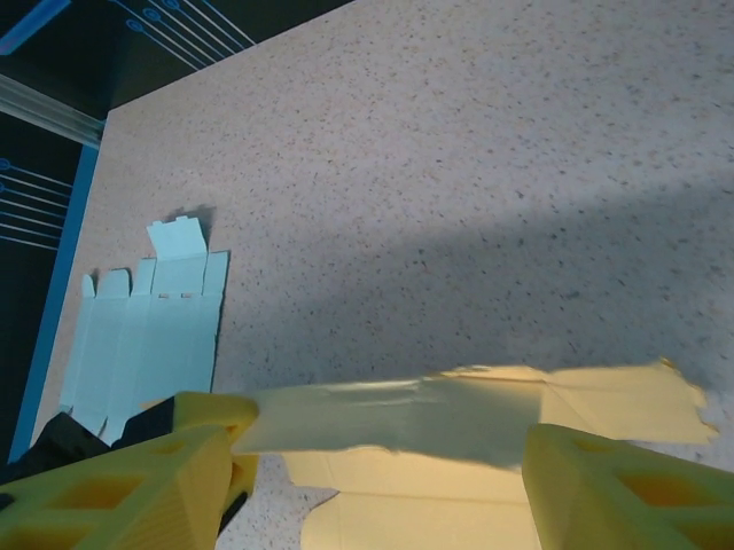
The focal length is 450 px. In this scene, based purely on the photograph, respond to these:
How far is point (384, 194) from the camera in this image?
359mm

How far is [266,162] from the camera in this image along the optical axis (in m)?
0.45

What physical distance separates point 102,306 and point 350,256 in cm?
40.6

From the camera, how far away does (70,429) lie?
213 mm

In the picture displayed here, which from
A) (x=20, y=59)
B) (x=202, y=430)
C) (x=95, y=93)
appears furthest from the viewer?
(x=95, y=93)

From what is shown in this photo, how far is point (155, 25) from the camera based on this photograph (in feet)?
1.66

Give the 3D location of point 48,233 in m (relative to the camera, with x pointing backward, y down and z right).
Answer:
(-0.734, -0.077, -0.528)

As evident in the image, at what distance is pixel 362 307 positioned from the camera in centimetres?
34.9

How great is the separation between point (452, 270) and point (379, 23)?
0.25m

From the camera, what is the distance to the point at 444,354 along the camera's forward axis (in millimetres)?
302

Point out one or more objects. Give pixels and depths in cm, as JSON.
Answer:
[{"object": "table", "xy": [459, 172], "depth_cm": 32.4}, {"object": "box", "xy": [459, 418], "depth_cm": 15.9}]

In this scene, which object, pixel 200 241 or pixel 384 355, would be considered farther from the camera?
pixel 200 241

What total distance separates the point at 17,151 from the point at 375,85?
0.64 metres

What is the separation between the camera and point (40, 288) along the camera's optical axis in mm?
725

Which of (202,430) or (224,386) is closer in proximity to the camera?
(202,430)

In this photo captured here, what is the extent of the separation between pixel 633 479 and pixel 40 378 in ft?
2.82

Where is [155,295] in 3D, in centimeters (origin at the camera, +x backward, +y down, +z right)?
(-52.1, 1.8, -24.9)

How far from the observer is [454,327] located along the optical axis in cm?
30.2
